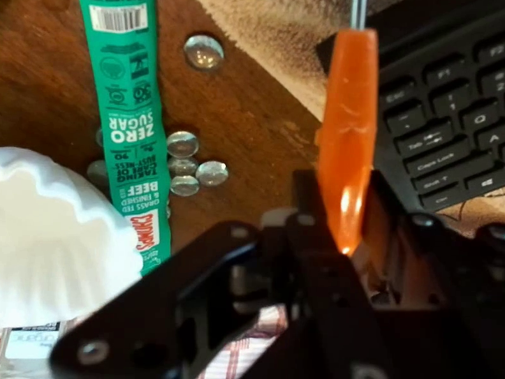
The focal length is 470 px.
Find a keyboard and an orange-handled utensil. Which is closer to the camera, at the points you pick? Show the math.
Keyboard: at (502, 91), depth ≈ 18.8 cm
Orange-handled utensil: at (354, 80), depth ≈ 14.9 cm
Depths: 14.9 < 18.8
Answer: orange-handled utensil
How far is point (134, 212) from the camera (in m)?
0.28
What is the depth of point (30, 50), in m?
0.21
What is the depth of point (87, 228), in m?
0.31
